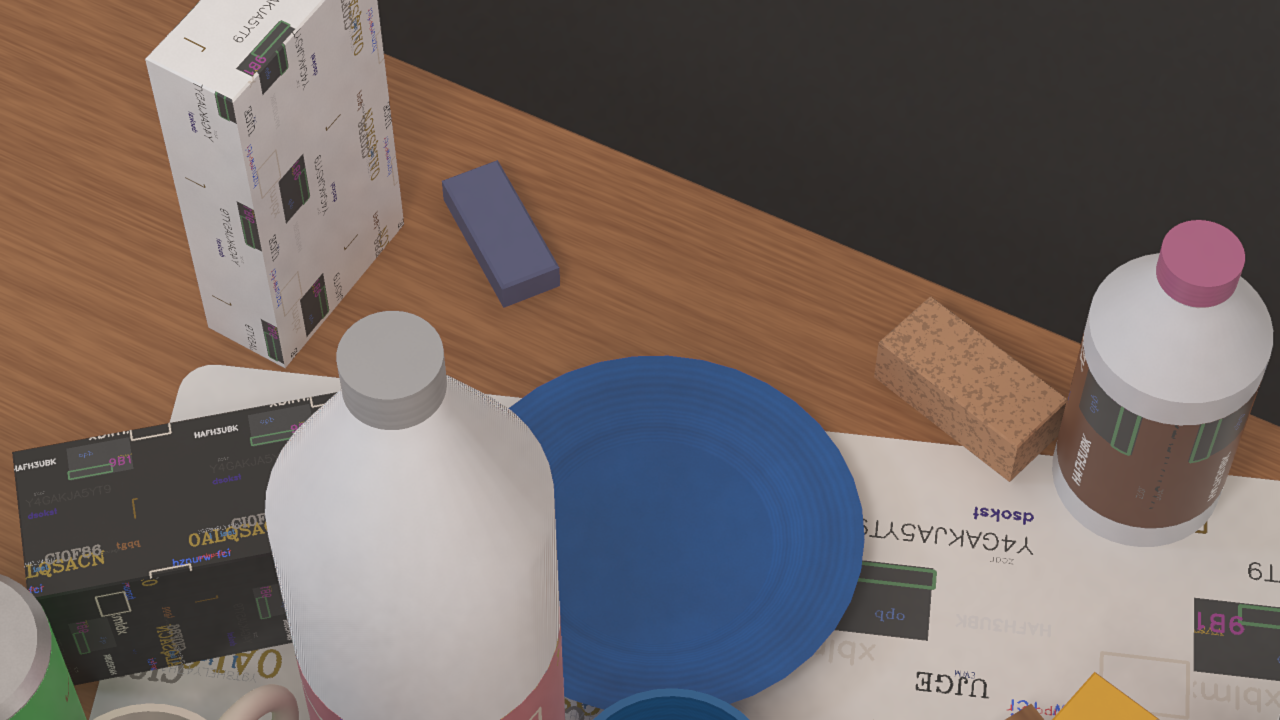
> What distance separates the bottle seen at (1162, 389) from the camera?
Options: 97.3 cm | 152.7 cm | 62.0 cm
97.3 cm
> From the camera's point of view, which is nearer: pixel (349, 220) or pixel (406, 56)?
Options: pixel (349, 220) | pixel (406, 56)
pixel (349, 220)
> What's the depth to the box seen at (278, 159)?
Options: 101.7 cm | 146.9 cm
101.7 cm
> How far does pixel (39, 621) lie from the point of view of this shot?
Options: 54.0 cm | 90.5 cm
90.5 cm
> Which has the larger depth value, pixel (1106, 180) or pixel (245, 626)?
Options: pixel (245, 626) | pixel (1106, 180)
pixel (1106, 180)
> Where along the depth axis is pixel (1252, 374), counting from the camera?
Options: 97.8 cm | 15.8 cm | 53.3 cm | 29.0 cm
97.8 cm
